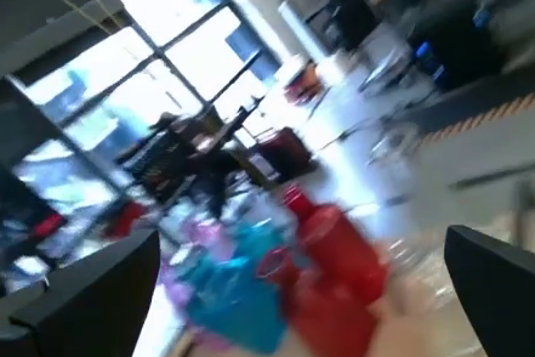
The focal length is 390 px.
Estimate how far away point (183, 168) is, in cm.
253.9
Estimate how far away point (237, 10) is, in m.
4.832
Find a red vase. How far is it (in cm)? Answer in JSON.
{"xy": [333, 321], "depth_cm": 31.9}
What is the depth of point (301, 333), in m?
0.330
